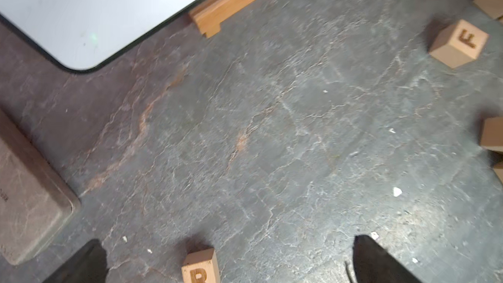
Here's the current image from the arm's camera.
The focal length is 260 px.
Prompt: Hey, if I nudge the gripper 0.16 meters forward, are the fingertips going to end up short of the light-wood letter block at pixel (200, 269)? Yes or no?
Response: no

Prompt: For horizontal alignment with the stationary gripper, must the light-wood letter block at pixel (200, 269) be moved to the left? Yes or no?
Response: no

